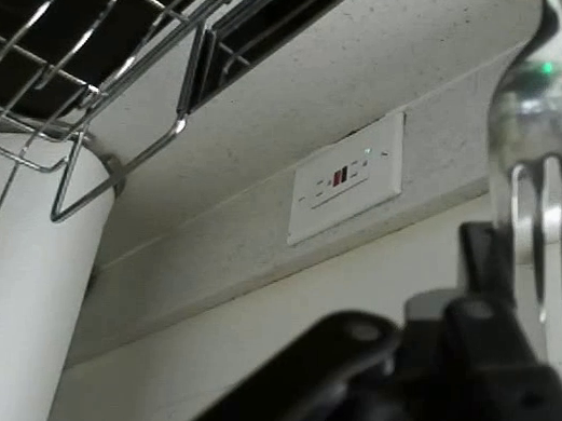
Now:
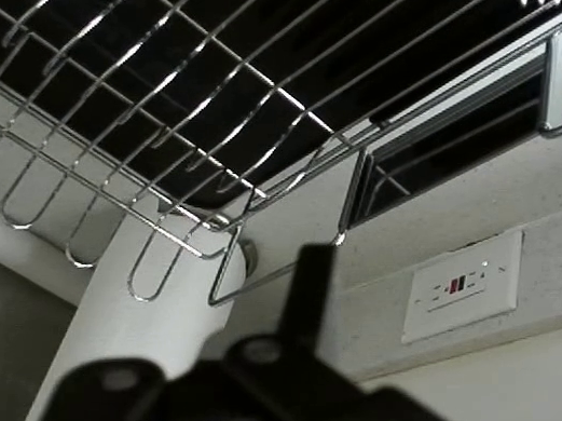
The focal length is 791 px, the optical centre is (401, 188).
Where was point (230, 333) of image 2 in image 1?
[111, 256]
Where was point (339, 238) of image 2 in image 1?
[178, 124]
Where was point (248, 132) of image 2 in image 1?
[63, 14]
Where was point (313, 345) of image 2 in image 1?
on the gripper
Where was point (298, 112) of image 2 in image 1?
out of view
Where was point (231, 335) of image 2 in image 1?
[112, 261]
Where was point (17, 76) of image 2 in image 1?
out of view
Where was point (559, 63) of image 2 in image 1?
out of view
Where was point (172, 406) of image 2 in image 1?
on the gripper
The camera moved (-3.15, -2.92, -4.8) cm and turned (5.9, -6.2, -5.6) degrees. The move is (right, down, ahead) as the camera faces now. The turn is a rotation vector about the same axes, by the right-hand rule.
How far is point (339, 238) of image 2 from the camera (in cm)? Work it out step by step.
Match in image 1: (178, 124)
Lens distortion: small
Corrected for the turn = (178, 124) rotated by (-5.9, 6.2, 5.6) degrees = (272, 189)
Disparity in x = 272 - 339 = -67 px
Pixels from centre = 272 - 401 = -129 px
Depth = (focal length * move right - pixels from centre * move ahead) / disparity = (791 * (-3.15) - (-129) * (-4.8)) / (-67) = (-2491.65 - 619.2) / (-67) = -3110.85 / (-67) = 46.4 cm
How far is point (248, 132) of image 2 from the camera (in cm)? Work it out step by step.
Match in image 1: (63, 14)
Lens distortion: small
Corrected for the turn = (63, 14) rotated by (-5.9, 6.2, 5.6) degrees = (179, 76)
Disparity in x = 179 - 248 = -69 px
Pixels from centre = 179 - 401 = -222 px
Depth = (focal length * move right - pixels from centre * move ahead) / disparity = (791 * (-3.15) - (-222) * (-4.8)) / (-69) = (-2491.65 - 1065.6) / (-69) = -3557.25 / (-69) = 51.6 cm
